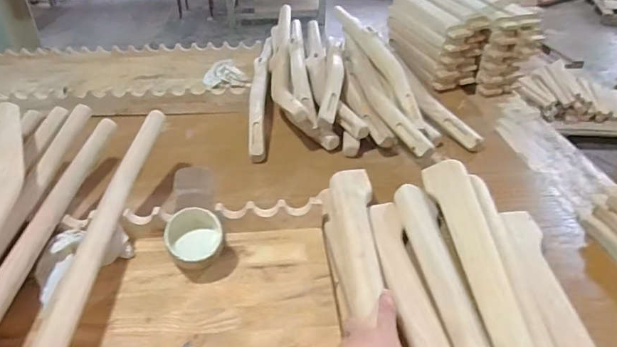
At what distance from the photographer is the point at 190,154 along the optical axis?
0.94 metres

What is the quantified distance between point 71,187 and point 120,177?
0.09 meters

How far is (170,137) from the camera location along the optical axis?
0.99 m

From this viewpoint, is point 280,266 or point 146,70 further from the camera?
point 146,70

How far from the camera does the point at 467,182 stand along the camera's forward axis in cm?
70.3

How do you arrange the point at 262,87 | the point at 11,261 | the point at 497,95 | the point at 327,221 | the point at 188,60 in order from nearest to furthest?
1. the point at 11,261
2. the point at 327,221
3. the point at 262,87
4. the point at 497,95
5. the point at 188,60

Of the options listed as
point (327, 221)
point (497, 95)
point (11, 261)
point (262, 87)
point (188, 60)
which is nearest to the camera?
point (11, 261)

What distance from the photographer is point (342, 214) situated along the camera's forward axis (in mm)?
673

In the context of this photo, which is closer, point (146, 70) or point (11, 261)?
point (11, 261)

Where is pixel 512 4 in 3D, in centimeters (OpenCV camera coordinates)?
(50.9, -42.1, 114.1)

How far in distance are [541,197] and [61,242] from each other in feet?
2.62

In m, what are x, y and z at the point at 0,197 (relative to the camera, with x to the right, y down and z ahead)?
(-0.449, 0.035, 0.600)

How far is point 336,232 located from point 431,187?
0.18 meters

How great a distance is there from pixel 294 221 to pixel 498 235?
294 millimetres

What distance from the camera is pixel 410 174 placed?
0.86 metres

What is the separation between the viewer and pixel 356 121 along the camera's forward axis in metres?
0.92

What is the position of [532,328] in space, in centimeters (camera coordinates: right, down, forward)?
(25.7, 17.9, 51.6)

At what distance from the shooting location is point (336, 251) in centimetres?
64.7

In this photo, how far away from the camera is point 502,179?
83.2 centimetres

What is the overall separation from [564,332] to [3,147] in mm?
837

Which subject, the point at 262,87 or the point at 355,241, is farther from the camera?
the point at 262,87

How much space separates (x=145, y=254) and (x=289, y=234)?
0.23 metres

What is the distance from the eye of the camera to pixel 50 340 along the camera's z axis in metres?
0.44
